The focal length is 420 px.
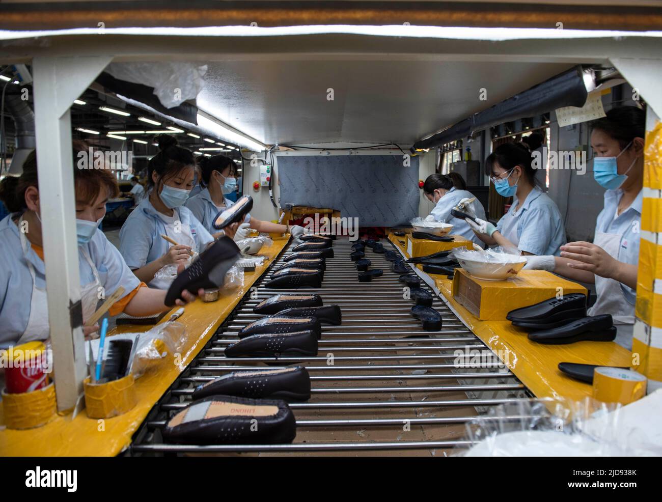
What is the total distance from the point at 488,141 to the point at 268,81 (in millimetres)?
6757

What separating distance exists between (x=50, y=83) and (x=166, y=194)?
1.57 meters

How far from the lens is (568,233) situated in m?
5.52

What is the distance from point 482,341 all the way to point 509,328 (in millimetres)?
126

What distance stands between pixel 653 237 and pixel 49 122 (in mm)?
1472

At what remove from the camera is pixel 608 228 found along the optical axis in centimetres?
190

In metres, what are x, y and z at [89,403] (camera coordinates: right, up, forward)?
(-0.59, -0.38, 1.03)

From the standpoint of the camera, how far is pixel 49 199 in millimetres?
967

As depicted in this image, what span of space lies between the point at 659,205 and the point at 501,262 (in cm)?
72

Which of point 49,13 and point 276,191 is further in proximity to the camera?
point 276,191

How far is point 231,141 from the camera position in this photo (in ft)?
13.8

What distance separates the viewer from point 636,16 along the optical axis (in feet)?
3.10

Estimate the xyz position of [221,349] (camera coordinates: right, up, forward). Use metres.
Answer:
(-0.42, -0.38, 1.60)

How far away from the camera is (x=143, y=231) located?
99.2 inches

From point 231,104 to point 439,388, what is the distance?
2153mm

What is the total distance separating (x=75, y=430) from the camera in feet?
3.19

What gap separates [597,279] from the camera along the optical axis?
191 cm

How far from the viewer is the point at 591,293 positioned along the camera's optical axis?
2.46 meters

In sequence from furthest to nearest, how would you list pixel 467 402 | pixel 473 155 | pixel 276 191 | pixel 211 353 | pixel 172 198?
1. pixel 473 155
2. pixel 276 191
3. pixel 172 198
4. pixel 211 353
5. pixel 467 402

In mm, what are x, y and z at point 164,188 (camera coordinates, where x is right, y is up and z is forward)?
(-988, 374, 2477)

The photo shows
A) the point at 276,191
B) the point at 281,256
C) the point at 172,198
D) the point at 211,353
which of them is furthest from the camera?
the point at 276,191

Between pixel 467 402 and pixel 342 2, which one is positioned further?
pixel 467 402

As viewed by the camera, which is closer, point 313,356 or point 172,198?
point 313,356
